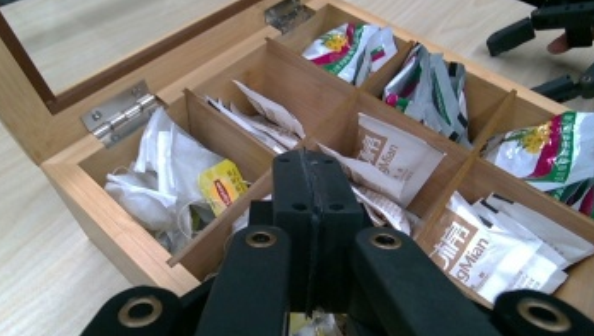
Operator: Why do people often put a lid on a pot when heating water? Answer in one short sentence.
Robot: A lid traps heat, so the water boils sooner.
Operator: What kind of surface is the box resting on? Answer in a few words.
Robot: A pale, wood-look surface
Operator: Measure how much further back the surface at [579, 171] is relative to the surface at [331, 299]. Use a full sentence.
Robot: The surface at [579, 171] is farther from the camera than the surface at [331, 299] by 10.8 cm.
Operator: how far away is the surface at [419, 154] from the camera in this shot
Use a full sentence.
Robot: The distance between the lens and the surface at [419, 154] is 20.6 cm.
Operator: which of the tea bag at [222, 185] and the surface at [349, 147] does the camera see from farther away
Use a full sentence.
Robot: Between the tea bag at [222, 185] and the surface at [349, 147], the one lying at greater depth is the surface at [349, 147].
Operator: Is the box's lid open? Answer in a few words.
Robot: Yes, it is open.
Operator: The surface at [176, 63]: more than 30 cm from the lens or not? (yes/no)
Robot: no
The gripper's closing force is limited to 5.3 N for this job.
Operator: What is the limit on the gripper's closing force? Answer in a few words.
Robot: 5.3 N
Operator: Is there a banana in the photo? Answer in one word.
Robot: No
